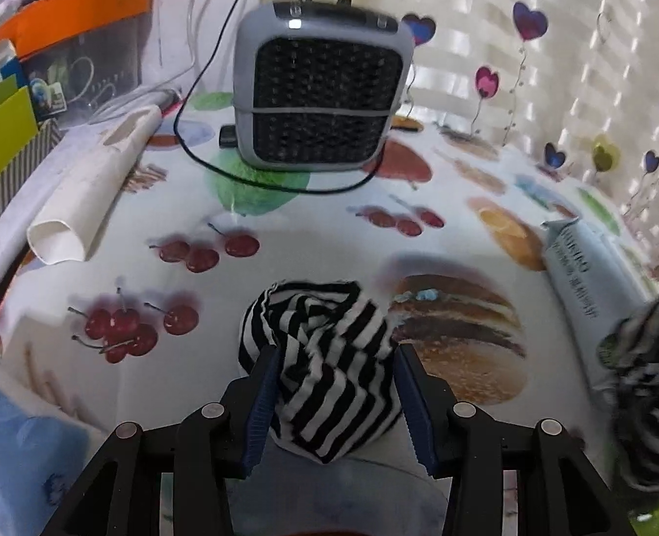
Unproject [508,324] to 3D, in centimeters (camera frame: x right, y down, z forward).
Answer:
(11.3, 3.6, 16.6)

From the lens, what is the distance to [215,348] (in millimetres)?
134

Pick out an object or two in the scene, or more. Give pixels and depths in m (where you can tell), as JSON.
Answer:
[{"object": "blue tissue pack", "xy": [8, 441]}, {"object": "grey fan heater", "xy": [320, 93], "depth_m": 0.172}, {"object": "fruit-print tablecloth", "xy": [288, 245], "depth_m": 0.182}, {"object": "rolled white paper", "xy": [92, 196], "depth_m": 0.148}, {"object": "bunched black-and-white striped cloth", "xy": [325, 358], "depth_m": 0.112}, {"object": "orange-lidded bin", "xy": [77, 24]}]

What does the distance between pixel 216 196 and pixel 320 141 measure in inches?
3.31

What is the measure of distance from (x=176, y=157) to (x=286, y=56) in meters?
0.14

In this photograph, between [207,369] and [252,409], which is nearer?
[252,409]

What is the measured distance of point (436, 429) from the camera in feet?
0.23

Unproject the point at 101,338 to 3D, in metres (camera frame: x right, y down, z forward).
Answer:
(-0.120, 0.036, 0.123)

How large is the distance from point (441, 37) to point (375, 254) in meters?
0.32

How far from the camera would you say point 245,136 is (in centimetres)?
19.4

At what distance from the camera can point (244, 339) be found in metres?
0.12

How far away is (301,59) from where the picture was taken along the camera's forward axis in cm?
14.9

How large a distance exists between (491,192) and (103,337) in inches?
13.28

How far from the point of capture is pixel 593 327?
14.3 centimetres

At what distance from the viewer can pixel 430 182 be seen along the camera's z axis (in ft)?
0.84

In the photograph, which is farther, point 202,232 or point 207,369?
point 202,232

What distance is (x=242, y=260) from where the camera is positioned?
0.555ft

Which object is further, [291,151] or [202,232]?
[291,151]
